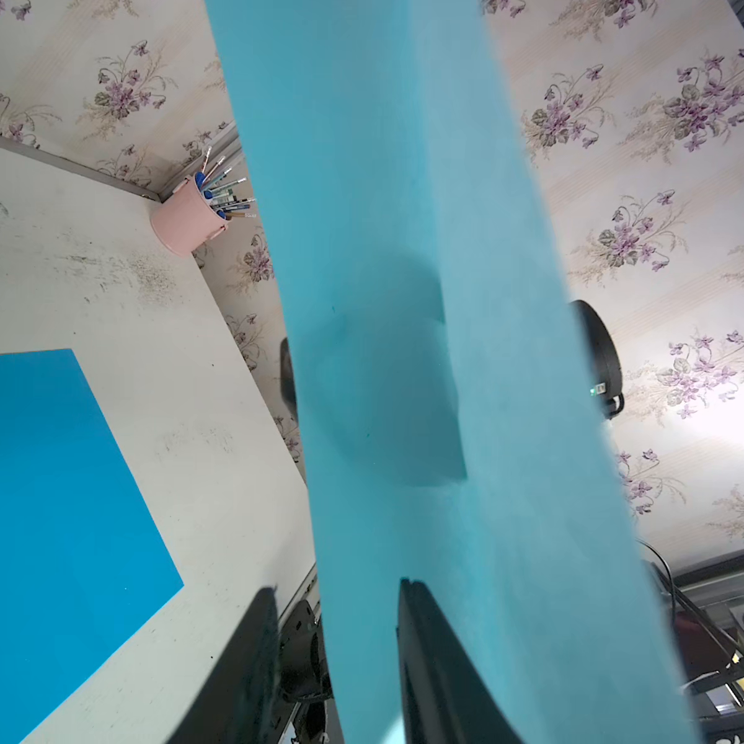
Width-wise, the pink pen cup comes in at 11.3 centimeters.
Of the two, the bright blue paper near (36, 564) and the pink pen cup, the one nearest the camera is the bright blue paper.
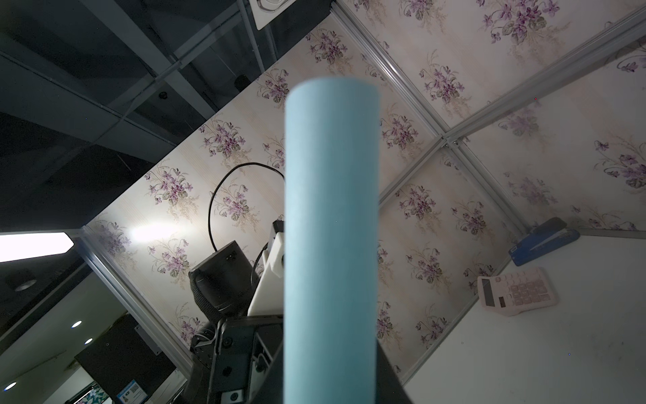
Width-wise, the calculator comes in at 10.7 centimeters.
